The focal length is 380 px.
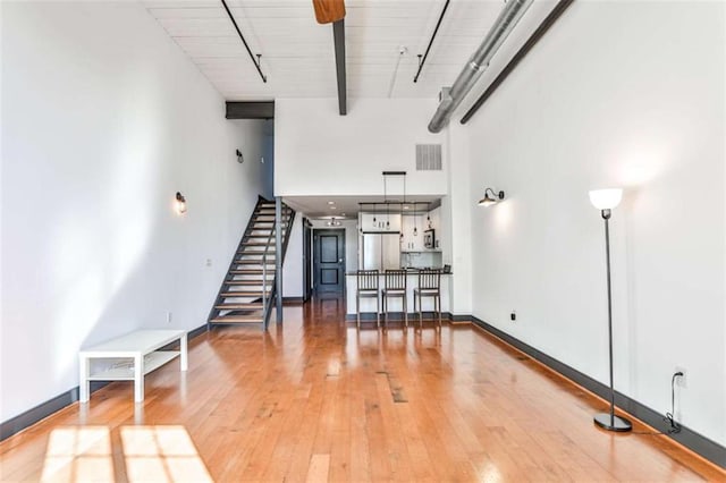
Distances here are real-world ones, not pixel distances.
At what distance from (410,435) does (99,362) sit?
2.93 meters

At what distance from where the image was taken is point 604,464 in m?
2.20

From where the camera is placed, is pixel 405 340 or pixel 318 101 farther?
pixel 318 101

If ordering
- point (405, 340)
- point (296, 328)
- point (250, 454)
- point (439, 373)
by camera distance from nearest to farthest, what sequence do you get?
point (250, 454), point (439, 373), point (405, 340), point (296, 328)

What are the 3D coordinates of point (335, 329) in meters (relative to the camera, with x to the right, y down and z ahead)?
(-0.46, 1.45, 6.20)

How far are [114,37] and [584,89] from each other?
4483 millimetres

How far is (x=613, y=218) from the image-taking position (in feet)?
9.76

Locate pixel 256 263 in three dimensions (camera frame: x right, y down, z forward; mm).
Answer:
(-1989, 415, 7055)

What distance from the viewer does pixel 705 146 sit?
2170 millimetres

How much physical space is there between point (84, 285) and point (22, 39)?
6.32 feet

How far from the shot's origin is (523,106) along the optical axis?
4.48m

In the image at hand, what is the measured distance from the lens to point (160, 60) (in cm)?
461

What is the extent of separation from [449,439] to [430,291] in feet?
13.4

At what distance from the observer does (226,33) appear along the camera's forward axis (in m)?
4.71

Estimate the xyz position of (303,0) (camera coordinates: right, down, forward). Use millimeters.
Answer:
(-642, -2598, 4055)

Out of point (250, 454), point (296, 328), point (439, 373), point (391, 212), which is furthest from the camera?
point (391, 212)

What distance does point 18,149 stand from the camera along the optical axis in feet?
8.68

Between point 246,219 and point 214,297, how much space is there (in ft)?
7.52

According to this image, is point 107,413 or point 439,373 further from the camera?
point 439,373

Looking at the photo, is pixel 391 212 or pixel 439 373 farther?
pixel 391 212

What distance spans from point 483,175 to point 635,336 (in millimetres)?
3578

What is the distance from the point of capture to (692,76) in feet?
7.38

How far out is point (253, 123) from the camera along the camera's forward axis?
8.52m
